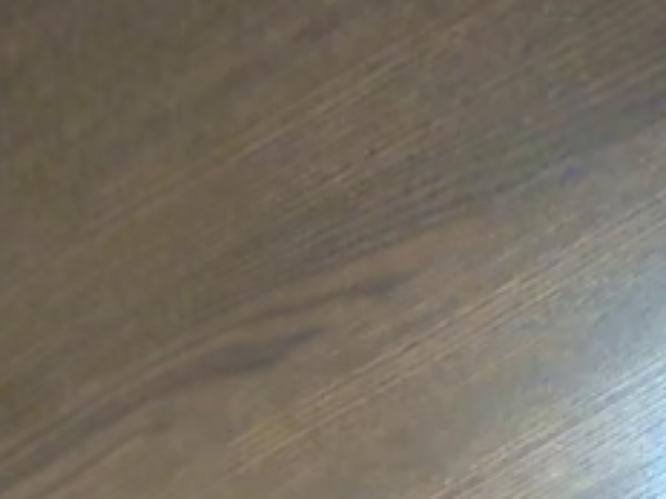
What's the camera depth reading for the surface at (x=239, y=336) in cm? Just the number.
32.6
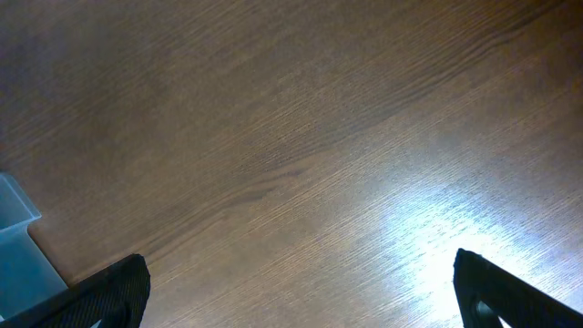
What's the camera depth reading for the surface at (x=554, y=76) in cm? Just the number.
32.3
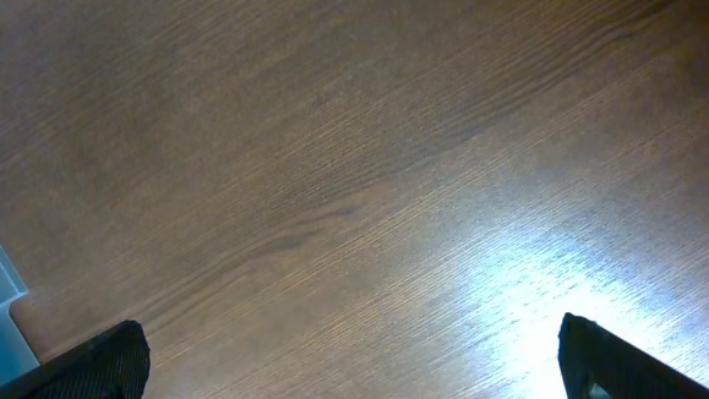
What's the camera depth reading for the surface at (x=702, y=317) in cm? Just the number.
34.8
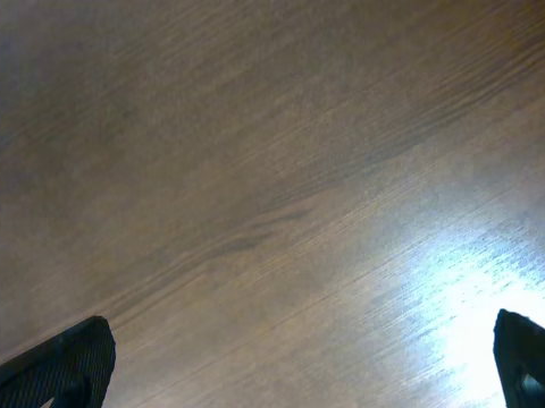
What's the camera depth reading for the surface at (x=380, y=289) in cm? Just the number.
32.6
